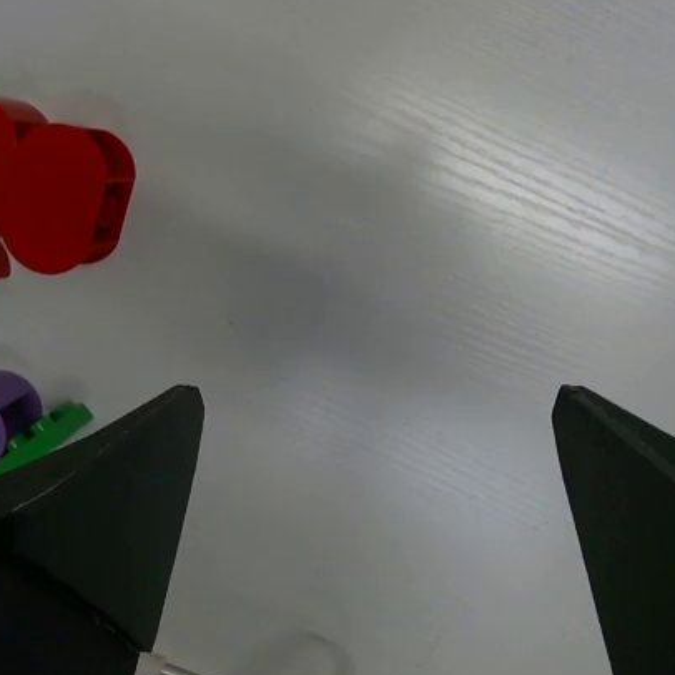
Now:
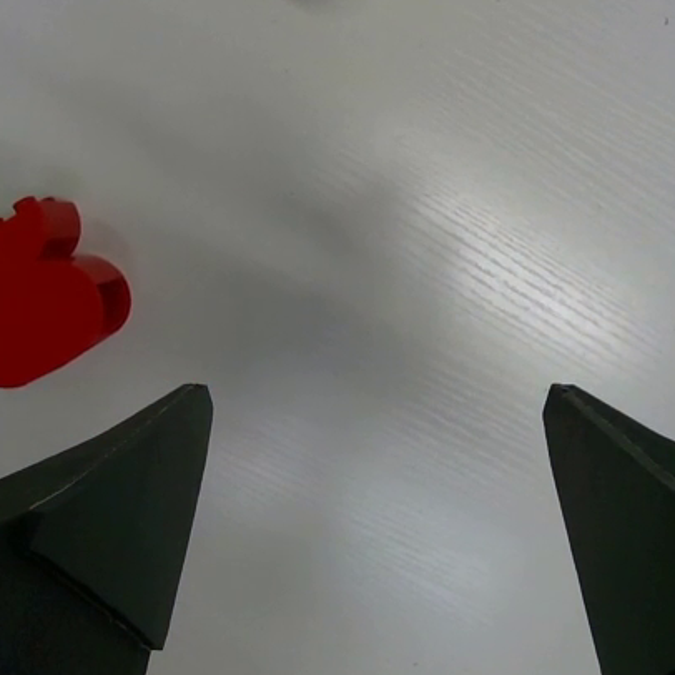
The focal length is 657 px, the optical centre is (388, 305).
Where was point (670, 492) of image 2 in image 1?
on the gripper
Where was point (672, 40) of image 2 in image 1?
out of view
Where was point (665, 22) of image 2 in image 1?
out of view
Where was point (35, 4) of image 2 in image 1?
out of view
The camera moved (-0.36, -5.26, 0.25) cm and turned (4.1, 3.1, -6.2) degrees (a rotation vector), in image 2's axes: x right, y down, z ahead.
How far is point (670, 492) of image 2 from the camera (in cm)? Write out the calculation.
In image 1: it moves with the camera, so can't triangulate
Depth by eye ≈ 8.6 cm
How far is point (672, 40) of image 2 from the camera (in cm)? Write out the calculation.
In image 1: out of view, so can't triangulate
Depth by eye ≈ 27.5 cm
